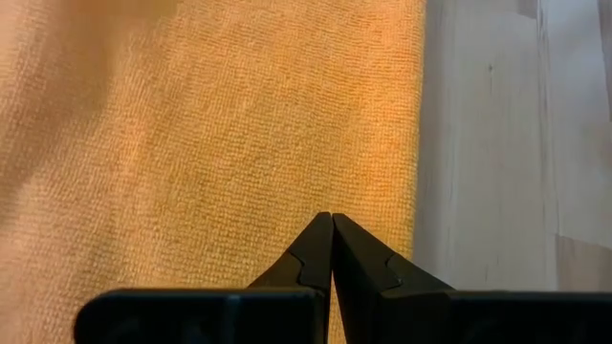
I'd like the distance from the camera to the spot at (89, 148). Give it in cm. 10.9 centimeters
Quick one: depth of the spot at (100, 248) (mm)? 100 millimeters
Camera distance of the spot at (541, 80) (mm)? 164 millimeters
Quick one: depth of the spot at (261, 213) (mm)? 113 millimeters
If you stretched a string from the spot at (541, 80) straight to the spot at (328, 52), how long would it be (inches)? 4.7 inches
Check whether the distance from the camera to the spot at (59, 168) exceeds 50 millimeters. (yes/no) yes
